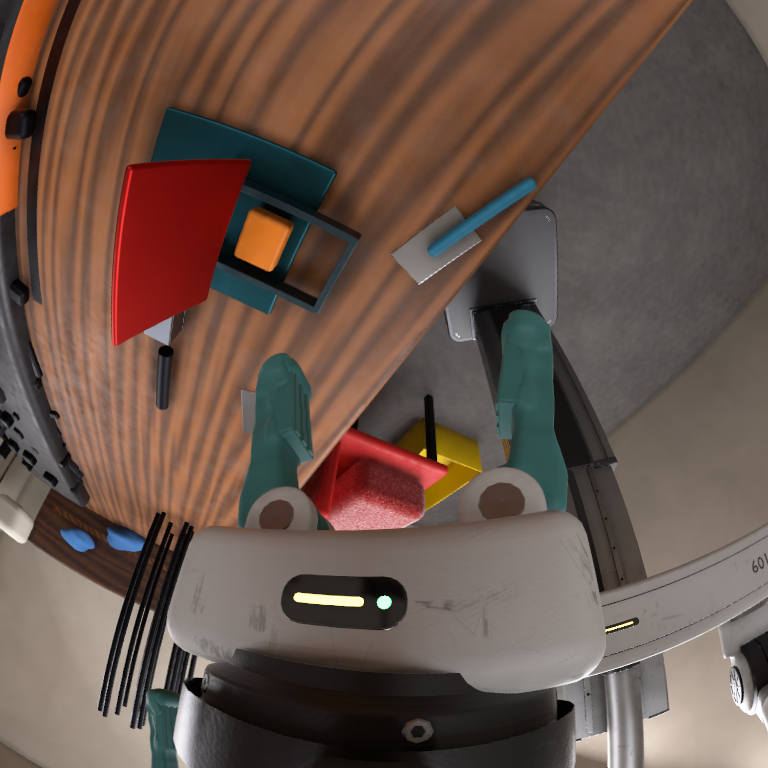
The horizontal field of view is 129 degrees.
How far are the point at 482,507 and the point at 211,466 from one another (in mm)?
756

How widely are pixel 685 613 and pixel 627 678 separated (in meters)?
0.202

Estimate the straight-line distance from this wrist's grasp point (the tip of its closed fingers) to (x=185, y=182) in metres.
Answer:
0.226

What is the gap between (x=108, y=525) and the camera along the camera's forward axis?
119.1 cm

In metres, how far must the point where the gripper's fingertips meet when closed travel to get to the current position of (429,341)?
1.388

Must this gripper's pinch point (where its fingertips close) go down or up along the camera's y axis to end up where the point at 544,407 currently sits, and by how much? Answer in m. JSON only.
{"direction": "down", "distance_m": 0.017}

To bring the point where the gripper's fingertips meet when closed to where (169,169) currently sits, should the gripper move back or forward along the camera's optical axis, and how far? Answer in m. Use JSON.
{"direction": "forward", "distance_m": 0.051}

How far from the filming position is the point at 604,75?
190 mm

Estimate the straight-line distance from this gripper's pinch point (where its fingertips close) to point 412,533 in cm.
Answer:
8.2

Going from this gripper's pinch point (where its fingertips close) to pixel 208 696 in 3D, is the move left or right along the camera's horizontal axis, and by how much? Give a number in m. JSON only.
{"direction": "left", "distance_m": 0.030}

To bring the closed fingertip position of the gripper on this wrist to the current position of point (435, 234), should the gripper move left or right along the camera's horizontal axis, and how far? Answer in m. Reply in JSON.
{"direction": "right", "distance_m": 0.049}

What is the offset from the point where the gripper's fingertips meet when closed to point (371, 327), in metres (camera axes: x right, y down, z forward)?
(-0.021, -0.060, 0.302)

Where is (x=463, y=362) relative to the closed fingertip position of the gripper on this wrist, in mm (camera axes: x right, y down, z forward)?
(364, -89, 1429)

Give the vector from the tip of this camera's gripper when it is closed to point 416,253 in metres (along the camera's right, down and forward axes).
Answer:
(0.030, -0.132, 0.230)

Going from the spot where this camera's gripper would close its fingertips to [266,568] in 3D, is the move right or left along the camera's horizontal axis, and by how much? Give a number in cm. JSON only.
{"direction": "left", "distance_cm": 2.5}

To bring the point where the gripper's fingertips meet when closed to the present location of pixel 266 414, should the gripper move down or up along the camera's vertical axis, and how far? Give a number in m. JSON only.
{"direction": "down", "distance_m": 0.021}

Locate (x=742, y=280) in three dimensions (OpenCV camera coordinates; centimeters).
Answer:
(193.1, -55.7, 103.0)

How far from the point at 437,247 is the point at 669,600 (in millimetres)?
427

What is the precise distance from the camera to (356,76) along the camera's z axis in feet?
0.750

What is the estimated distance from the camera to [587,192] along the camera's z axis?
0.973 meters
